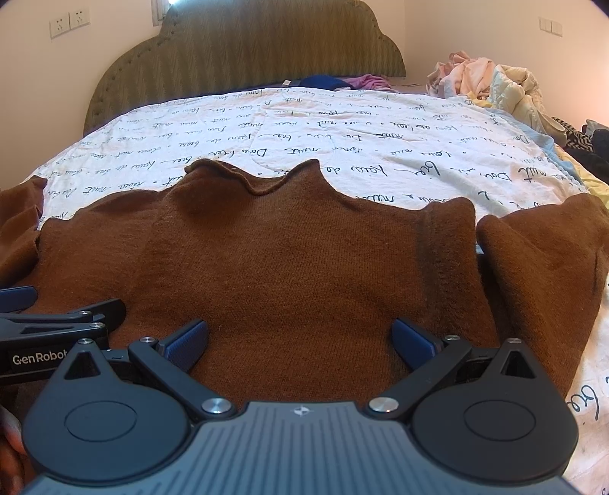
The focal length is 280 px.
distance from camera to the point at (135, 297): 161mm.
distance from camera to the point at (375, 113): 473mm.
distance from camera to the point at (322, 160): 313mm.
